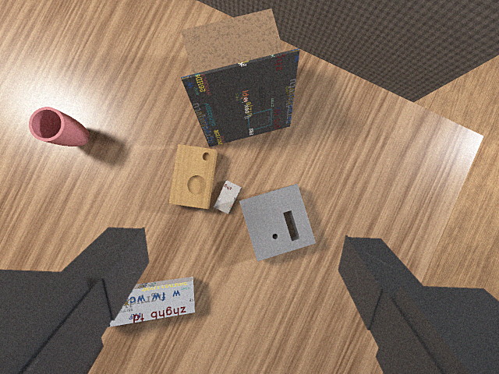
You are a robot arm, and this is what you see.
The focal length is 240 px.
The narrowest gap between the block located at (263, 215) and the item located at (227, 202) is 7mm.
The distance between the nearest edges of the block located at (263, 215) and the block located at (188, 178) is 51mm.
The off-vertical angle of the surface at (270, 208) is 90°.
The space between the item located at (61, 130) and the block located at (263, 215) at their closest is 275mm.
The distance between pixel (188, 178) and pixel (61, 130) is 190mm.
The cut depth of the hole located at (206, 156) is 5mm.
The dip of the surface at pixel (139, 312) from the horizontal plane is 13°.
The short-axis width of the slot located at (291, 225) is 14mm.
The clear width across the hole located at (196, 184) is 32mm.
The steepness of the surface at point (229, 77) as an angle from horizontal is 68°.
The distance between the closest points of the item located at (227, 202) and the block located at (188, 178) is 8mm.
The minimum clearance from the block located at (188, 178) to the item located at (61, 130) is 153mm.
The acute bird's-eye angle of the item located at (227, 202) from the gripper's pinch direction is 67°.
